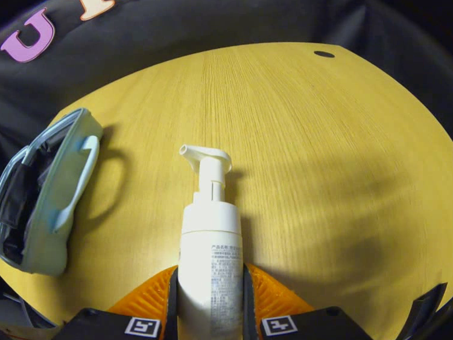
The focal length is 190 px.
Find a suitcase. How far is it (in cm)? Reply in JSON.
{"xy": [56, 209], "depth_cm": 20.2}
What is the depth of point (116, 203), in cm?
24.3
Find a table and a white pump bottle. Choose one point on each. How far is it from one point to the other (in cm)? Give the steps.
Table: at (337, 148), depth ≈ 18.9 cm
White pump bottle: at (210, 258), depth ≈ 11.6 cm
Difference across the image ≈ 18.2 cm
Depth difference = 18.9 - 11.6 = 7.3 cm
Distance = √(difference across the image² + depth difference²) = √(18.2² + 7.3²) = 19.6 cm
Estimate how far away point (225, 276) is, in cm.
11.1
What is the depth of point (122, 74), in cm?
52.2
